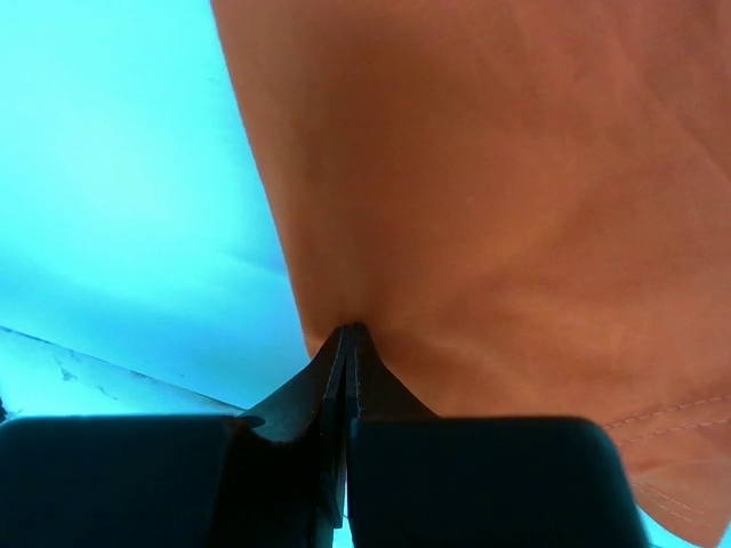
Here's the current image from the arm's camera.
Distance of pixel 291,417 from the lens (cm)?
7.7 centimetres.
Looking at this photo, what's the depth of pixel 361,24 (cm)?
10.8 centimetres.
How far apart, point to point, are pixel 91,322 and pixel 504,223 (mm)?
181 millimetres.
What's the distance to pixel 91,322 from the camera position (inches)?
7.8 inches.
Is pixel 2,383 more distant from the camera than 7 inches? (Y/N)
Y.
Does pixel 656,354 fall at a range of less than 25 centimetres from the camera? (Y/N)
Y.
